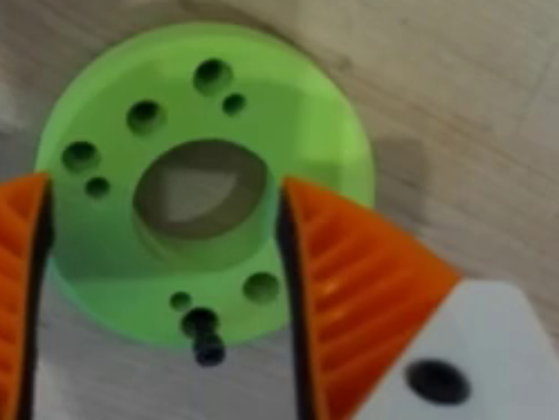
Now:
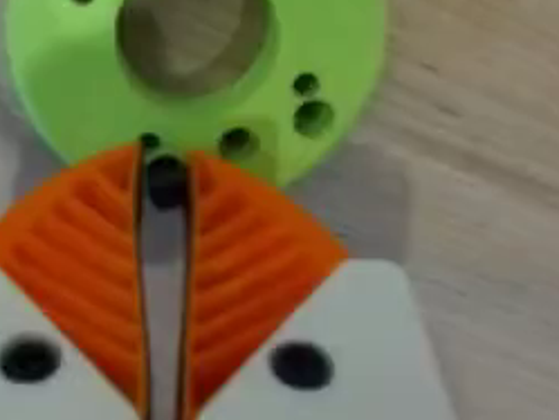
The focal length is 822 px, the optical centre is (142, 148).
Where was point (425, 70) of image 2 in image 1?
[406, 187]
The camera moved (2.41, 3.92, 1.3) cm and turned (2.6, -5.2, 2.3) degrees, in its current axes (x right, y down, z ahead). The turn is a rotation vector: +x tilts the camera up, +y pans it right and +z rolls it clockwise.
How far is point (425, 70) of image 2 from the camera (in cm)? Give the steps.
Same point in image 1: (406, 187)
Lens distortion: small
Corrected for the turn = (406, 187) rotated by (-2.6, 5.2, -2.3) degrees = (494, 214)
Disparity in y = 214 - 70 = 144 px
Pixels from centre = 214 - 148 = 66 px
Depth = (focal length · move down - pixels from centre · move ahead) / disparity = (822 · 3.92 - 66 · 1.3) / 144 = (3222.24 - 85.8) / 144 = 3136.44 / 144 = 21.8 cm
